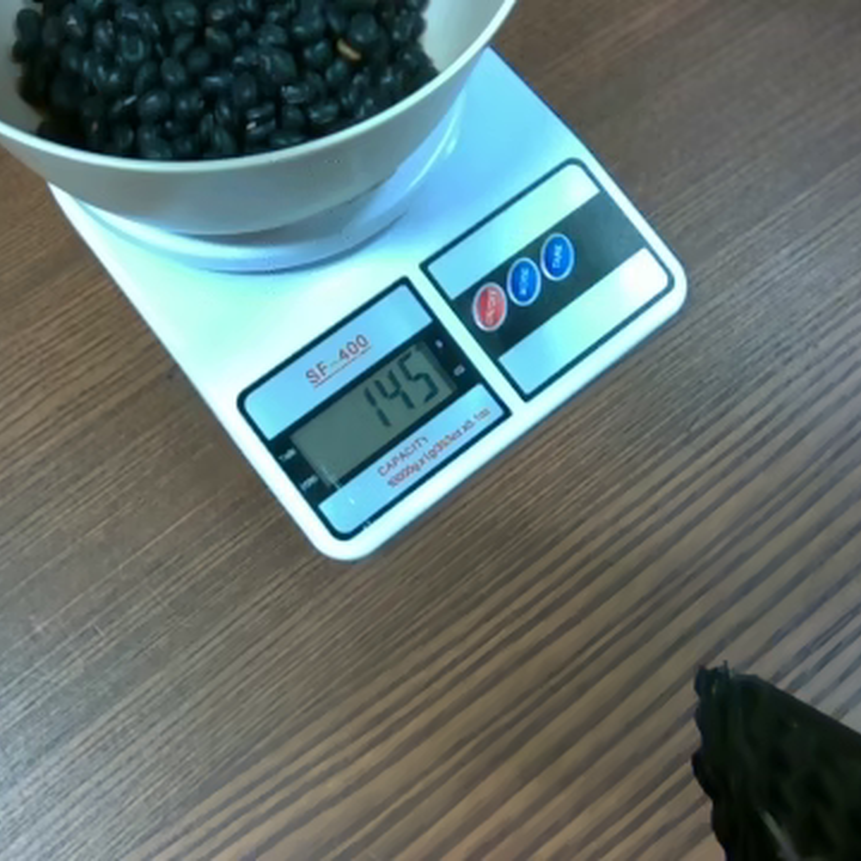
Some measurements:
planar TCP move to the bowl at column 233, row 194 = left: 28 mm; up: 43 mm
the scale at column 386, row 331 ahead of fingertips along the gripper's pointing direction = 163 mm
claw tip to the display distance = 155 mm
